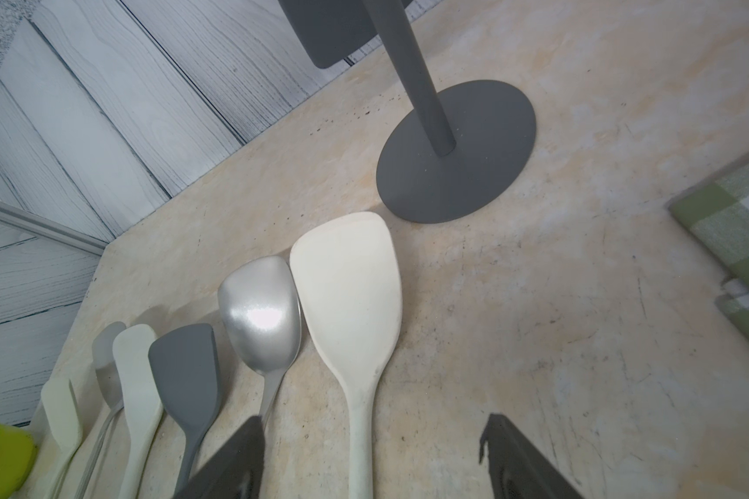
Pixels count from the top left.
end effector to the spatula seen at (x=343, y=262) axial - 12.3 cm
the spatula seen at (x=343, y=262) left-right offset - 2.6 cm to the left
